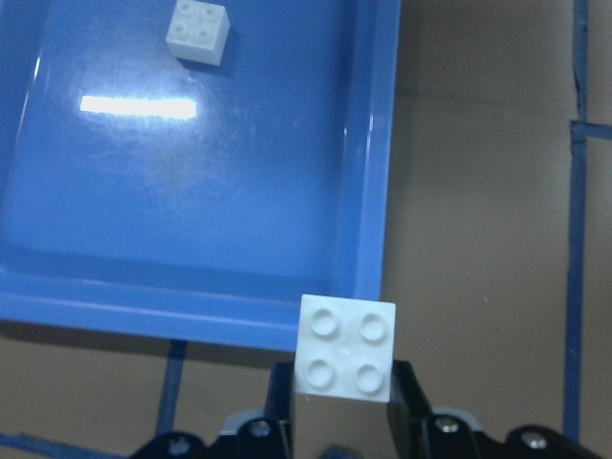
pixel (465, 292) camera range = 27.5 centimetres
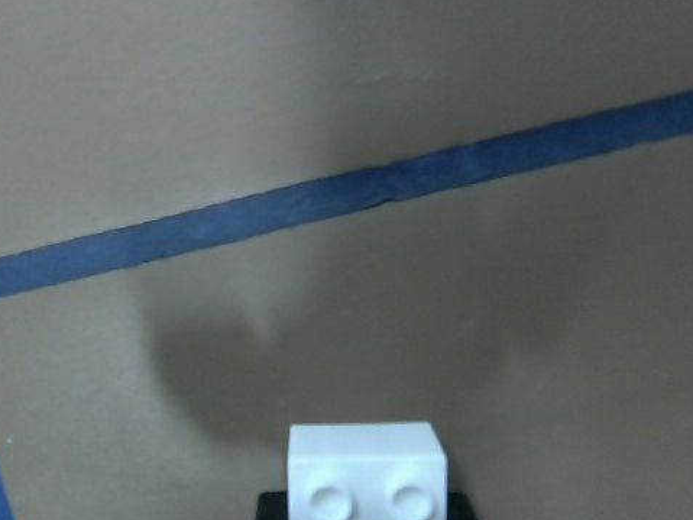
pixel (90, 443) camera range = 17.9 centimetres
